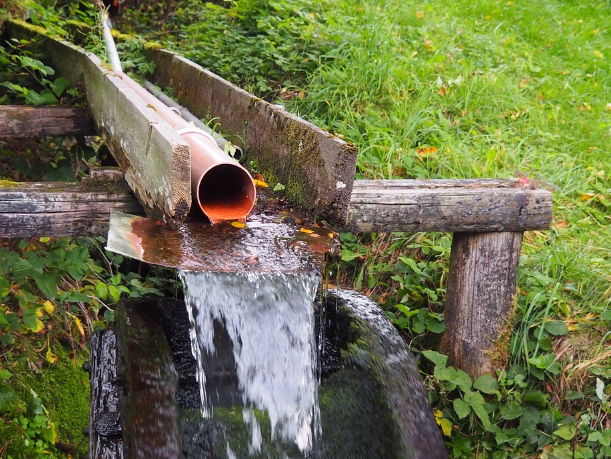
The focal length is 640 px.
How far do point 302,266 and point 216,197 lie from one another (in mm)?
583

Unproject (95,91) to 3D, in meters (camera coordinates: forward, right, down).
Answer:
(3.77, -1.25, -0.82)

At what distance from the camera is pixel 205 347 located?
7.83 ft

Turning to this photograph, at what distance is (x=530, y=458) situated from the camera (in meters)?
3.23

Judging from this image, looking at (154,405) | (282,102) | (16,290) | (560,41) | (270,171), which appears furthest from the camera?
(560,41)

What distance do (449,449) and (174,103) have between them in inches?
101

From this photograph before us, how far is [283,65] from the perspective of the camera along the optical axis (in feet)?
17.3

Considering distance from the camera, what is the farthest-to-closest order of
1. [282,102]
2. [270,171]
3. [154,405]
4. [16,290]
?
[282,102], [16,290], [270,171], [154,405]

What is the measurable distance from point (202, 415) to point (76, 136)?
258 cm

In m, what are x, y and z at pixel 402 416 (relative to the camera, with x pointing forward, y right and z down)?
(2.34, 0.35, 0.68)

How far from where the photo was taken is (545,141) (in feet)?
15.8

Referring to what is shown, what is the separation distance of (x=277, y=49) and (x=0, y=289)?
3278 mm

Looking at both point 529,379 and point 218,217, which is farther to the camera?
point 529,379

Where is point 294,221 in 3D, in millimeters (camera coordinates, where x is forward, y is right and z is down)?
(2698, -49, -32)

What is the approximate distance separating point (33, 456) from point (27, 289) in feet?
3.08

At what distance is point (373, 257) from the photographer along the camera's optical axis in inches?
157

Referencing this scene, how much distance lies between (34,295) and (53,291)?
0.59 metres

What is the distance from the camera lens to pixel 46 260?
3.27m

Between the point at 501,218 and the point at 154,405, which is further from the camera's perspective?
the point at 501,218

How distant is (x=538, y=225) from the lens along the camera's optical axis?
10.0 feet

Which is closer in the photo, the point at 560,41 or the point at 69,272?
the point at 69,272

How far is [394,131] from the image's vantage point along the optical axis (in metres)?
4.58

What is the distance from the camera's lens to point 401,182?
3.04 meters
